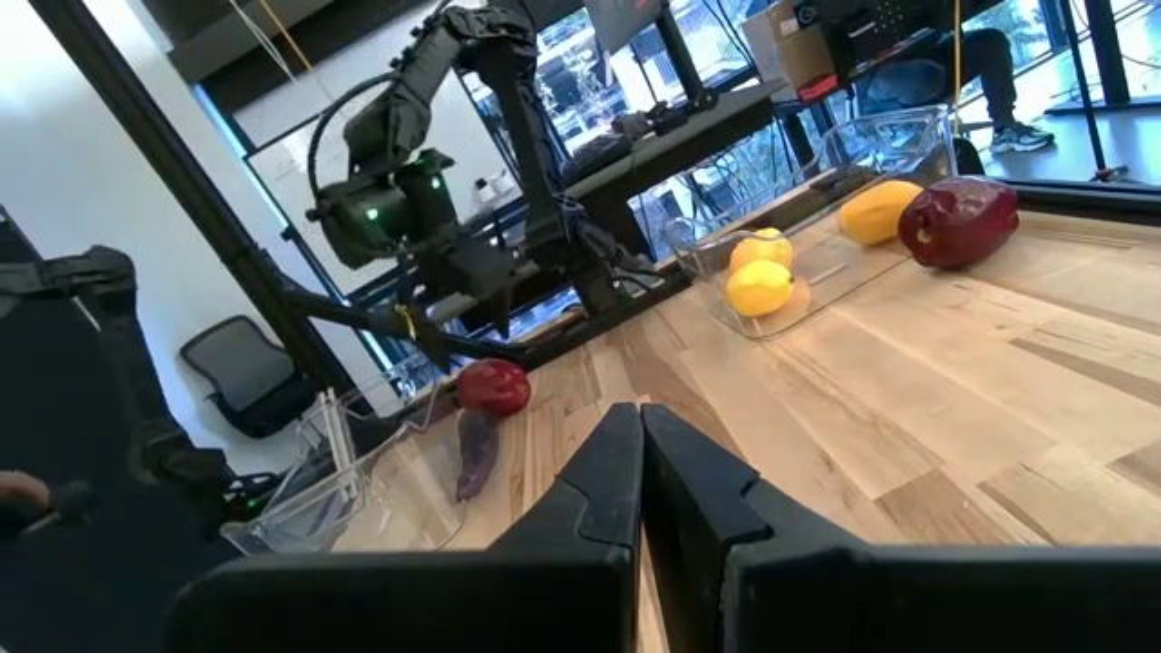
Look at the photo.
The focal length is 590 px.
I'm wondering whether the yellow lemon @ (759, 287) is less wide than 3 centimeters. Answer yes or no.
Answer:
No
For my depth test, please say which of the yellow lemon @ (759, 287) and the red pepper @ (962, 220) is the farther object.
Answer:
yellow lemon
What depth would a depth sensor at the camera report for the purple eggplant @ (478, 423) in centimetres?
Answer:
66.4
